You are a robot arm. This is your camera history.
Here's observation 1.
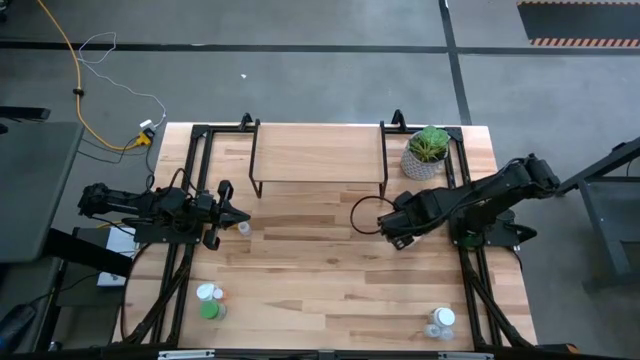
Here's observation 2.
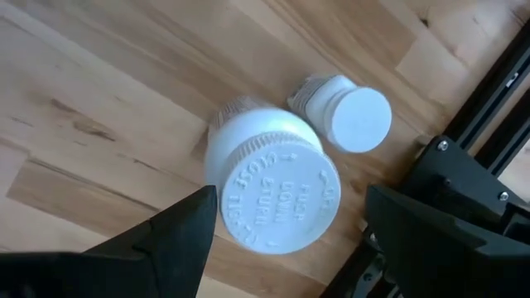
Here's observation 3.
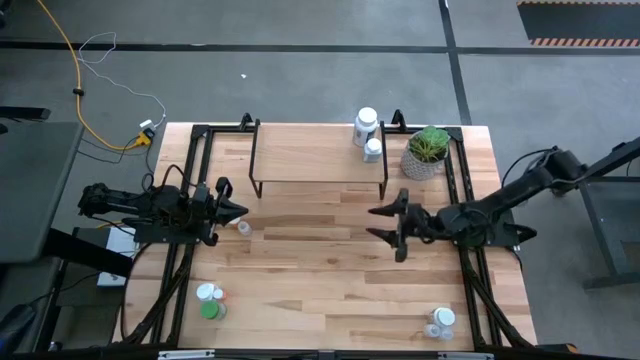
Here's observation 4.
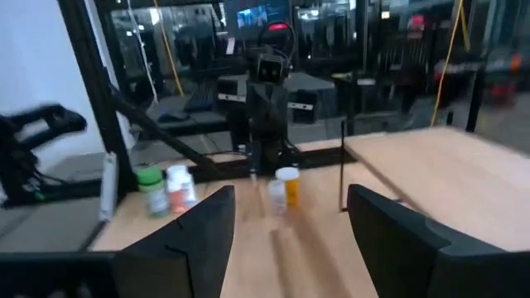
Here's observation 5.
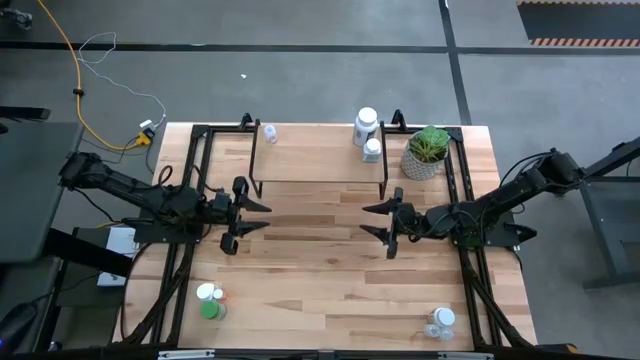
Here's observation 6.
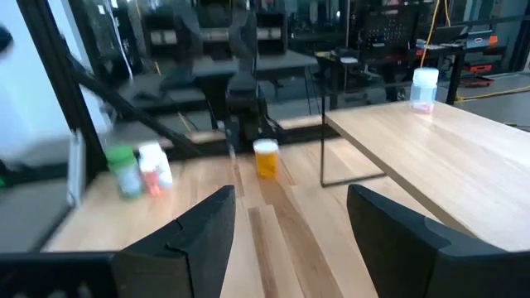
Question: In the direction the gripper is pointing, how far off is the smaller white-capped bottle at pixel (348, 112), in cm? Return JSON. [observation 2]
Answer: {"value_cm": 6.0}

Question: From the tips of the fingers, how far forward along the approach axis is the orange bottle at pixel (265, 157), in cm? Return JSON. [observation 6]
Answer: {"value_cm": 38.6}

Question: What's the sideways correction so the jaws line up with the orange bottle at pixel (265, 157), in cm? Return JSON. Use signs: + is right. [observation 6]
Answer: {"right_cm": -2.2}

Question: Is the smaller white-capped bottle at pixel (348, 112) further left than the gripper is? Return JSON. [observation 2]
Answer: {"value": false}

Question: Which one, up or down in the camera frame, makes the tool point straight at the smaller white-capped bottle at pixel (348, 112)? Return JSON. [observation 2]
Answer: {"value": "up"}

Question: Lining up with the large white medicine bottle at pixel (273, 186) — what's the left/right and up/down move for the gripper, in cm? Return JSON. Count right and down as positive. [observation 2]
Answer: {"right_cm": -0.9, "down_cm": -0.6}

